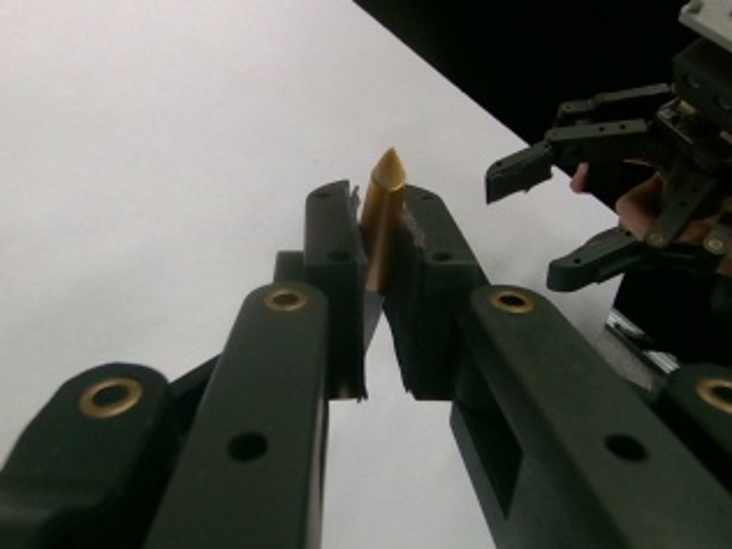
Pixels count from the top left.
Operator: What is the depth value of point (325, 91)?
Robot: It's roughly 17.1in from the lens.
Operator: which is nearer, point (309, 42) or point (441, 84)
Robot: Point (309, 42), it seems.
Operator: Could you tell me how far apart point (441, 357) and point (441, 84) really are?
Robot: About 21.1in, straight-line.
Operator: How far away does the pencil @ (383, 205) sit from the point where this was shot?
Robot: Depth: 4.0in.
